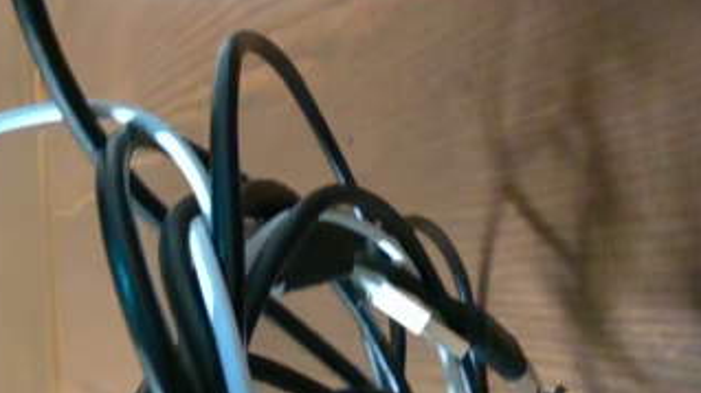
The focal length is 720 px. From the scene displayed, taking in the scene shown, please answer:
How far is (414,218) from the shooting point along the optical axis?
26.2cm

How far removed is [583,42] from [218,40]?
259mm

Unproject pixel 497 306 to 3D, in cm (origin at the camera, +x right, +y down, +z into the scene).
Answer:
(4.7, 3.5, 22.9)

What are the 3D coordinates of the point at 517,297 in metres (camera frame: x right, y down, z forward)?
(0.051, 0.031, 0.222)

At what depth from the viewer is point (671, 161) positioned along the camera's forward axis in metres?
0.179

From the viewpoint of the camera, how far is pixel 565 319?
206 millimetres

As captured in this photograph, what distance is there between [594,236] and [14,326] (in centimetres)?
79.9

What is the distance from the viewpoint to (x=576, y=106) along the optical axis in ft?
0.665

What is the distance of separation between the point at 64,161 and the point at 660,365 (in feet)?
2.375

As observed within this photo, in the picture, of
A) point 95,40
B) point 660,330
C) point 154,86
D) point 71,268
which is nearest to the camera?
point 660,330

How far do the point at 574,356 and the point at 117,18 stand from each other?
0.505 meters

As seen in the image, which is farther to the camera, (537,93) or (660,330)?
(537,93)

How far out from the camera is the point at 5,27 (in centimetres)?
86.6

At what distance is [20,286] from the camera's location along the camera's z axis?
83.8 centimetres

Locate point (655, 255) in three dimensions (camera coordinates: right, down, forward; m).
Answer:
(0.077, 0.015, 0.183)

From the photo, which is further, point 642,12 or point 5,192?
point 5,192

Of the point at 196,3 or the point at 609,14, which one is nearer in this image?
the point at 609,14

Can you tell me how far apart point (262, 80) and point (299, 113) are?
4.5 centimetres

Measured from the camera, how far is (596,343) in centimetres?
19.8

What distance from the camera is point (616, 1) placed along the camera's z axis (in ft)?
0.632

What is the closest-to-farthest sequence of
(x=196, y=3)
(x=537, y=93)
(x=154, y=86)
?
(x=537, y=93) → (x=196, y=3) → (x=154, y=86)

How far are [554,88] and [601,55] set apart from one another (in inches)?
0.67

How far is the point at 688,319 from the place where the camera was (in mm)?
175
